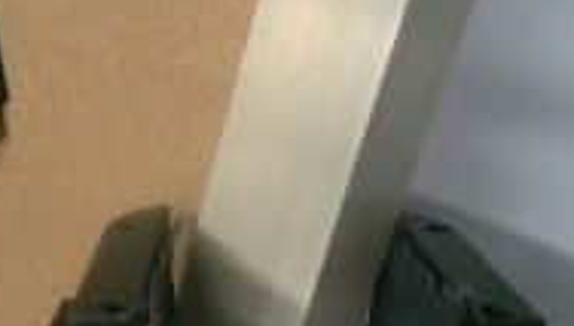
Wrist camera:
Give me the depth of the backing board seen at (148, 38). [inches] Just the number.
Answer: 5.0
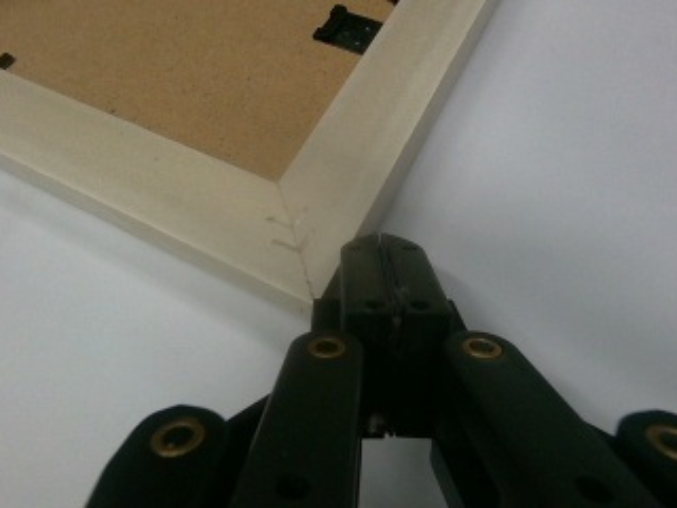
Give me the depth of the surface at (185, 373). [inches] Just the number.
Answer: 4.5
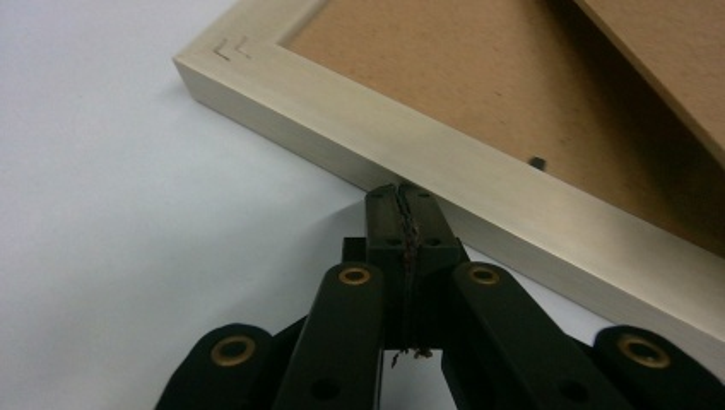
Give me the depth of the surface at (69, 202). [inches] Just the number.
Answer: 4.5
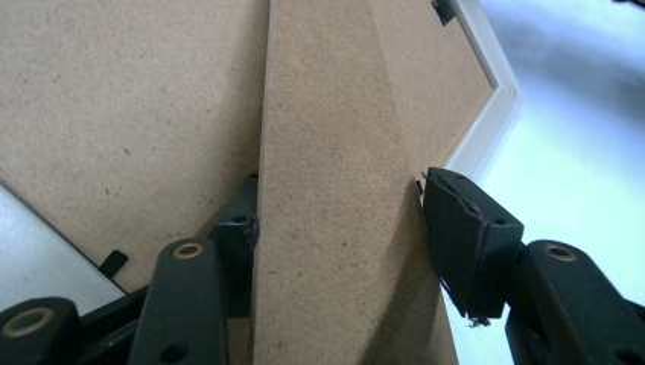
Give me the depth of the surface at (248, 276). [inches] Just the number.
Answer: 3.0
